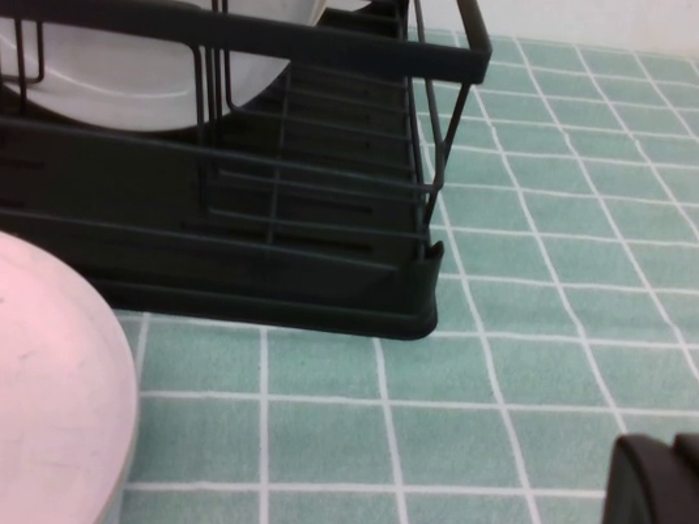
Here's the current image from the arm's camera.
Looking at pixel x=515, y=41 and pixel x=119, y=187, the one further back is pixel x=515, y=41.
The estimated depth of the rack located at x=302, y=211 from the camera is 0.376 meters.
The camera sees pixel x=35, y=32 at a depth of 0.372 meters.
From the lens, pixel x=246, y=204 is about 0.372 meters away.
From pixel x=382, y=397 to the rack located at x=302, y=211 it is 0.101 meters.
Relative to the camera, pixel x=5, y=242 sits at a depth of 0.316 meters.
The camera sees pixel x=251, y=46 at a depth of 0.269 meters.
